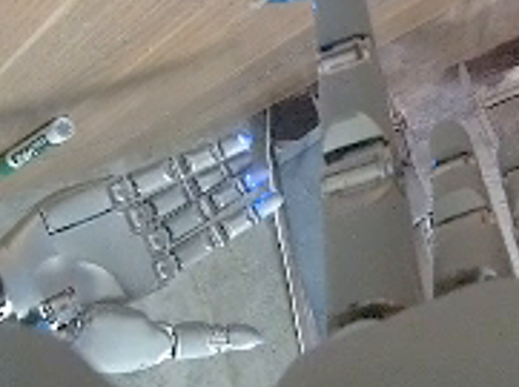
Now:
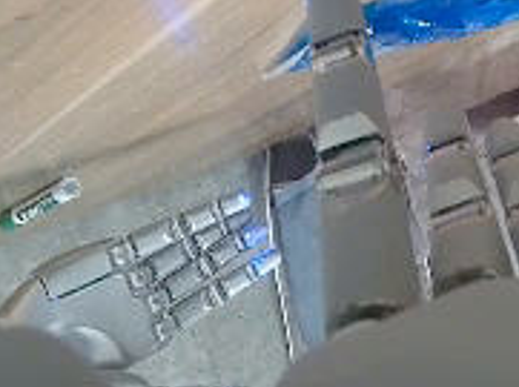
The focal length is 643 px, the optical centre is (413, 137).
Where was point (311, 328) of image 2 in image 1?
[313, 285]
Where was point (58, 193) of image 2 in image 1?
[52, 134]
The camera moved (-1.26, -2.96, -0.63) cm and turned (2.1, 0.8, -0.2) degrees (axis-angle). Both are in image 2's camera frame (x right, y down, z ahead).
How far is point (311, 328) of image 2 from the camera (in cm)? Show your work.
In image 1: (313, 285)
Lens distortion: small, but non-square pixels can throw off triangulation
Depth: about 119.4 cm
